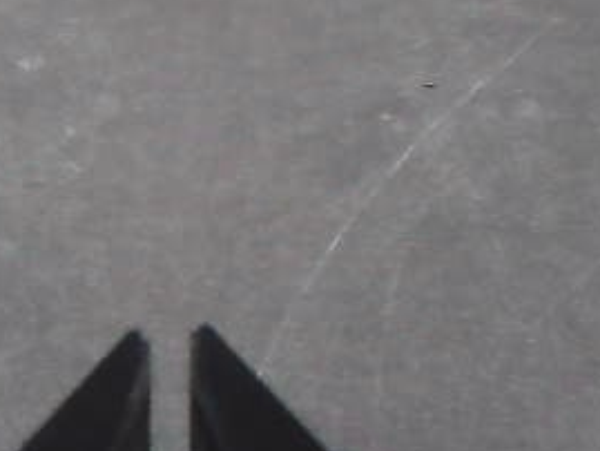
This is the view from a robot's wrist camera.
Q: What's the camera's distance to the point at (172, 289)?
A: 33.4 cm
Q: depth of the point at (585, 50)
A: 52.3 cm
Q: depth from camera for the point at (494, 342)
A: 33.5 cm
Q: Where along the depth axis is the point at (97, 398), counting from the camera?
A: 10.2 cm
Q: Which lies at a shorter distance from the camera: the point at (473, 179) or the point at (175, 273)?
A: The point at (175, 273)
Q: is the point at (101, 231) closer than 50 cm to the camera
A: Yes
